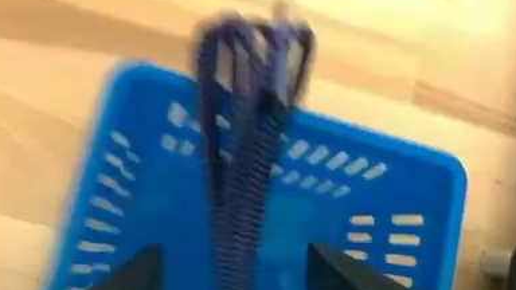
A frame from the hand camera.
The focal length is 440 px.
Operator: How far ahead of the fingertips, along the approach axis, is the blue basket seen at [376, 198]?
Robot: 5.7 centimetres
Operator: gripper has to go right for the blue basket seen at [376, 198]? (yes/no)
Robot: yes
